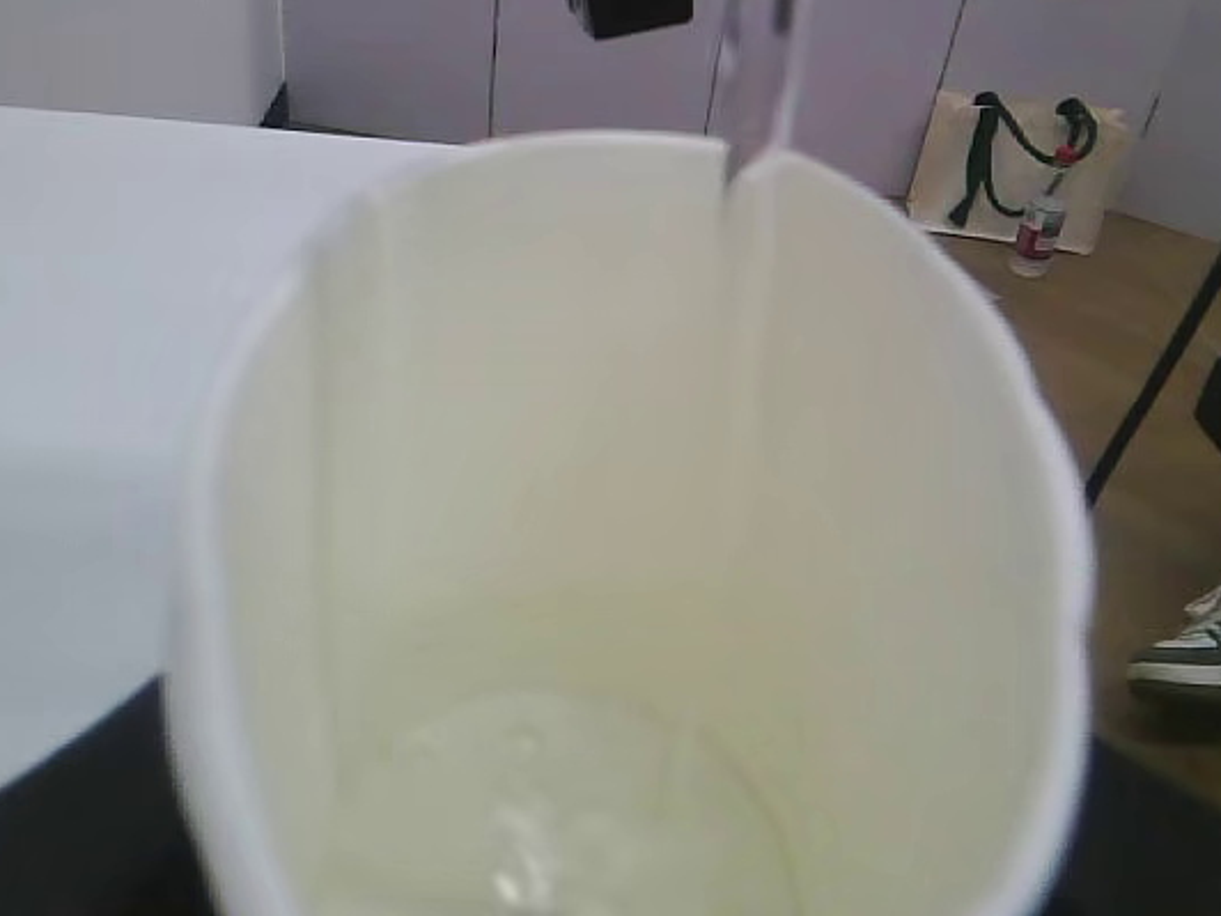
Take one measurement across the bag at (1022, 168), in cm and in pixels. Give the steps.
Physical span ≈ 37.1 cm
Endpoints: (921, 153), (1118, 183)
Span in the image = √((1118 − 921)² + (183 − 153)²) = 199 px
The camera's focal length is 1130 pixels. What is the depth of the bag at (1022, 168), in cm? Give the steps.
Depth = focal length × physical span ÷ span in the image = 1130 × 37.1 ÷ 199 = 210.7 cm
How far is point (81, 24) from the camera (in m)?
1.06
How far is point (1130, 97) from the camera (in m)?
2.15
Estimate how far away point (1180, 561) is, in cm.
141.3
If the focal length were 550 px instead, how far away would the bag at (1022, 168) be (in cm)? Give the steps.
Depth = focal length × physical span ÷ span in the image = 550 × 37.1 ÷ 199 = 102.5 cm
